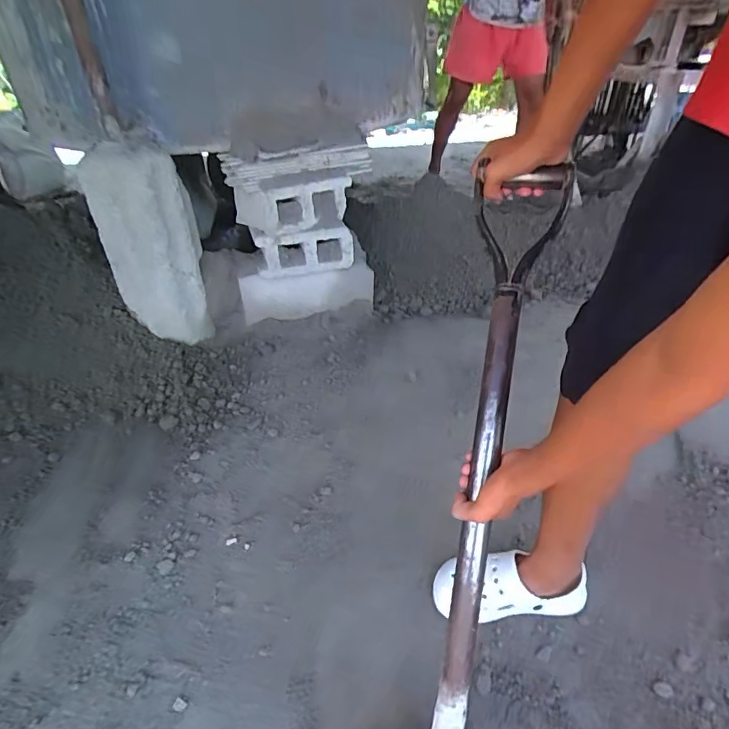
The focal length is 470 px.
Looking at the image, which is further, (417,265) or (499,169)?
(417,265)

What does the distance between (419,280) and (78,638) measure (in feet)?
4.18

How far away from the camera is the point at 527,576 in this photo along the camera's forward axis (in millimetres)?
717

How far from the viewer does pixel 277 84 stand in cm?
112.3

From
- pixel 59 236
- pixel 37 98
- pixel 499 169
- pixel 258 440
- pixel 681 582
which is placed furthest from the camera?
pixel 59 236

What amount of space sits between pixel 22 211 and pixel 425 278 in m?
1.25

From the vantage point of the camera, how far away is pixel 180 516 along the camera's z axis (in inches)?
35.64

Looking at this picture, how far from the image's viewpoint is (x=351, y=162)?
1.29m

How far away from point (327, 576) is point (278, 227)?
831 mm

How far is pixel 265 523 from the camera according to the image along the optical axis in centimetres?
89.6

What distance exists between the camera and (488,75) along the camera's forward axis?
216.8 centimetres

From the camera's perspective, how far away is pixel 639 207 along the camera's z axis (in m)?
0.43

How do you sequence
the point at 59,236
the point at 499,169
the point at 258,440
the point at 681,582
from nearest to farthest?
the point at 499,169 → the point at 681,582 → the point at 258,440 → the point at 59,236

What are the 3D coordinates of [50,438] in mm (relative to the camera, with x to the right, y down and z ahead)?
(-745, 176, 1117)

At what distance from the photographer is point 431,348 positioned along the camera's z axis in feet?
4.39

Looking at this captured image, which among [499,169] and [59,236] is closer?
[499,169]

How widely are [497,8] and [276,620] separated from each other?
92.04 inches

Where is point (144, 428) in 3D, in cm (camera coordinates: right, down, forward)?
(-51.5, 15.1, 110.2)

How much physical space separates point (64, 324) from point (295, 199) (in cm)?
67.0

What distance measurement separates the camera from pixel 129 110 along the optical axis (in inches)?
42.69

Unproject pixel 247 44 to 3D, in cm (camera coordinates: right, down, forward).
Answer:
(-26.5, -72.8, 107.0)

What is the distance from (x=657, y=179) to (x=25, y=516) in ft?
3.84

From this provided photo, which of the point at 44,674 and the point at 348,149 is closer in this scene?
the point at 44,674
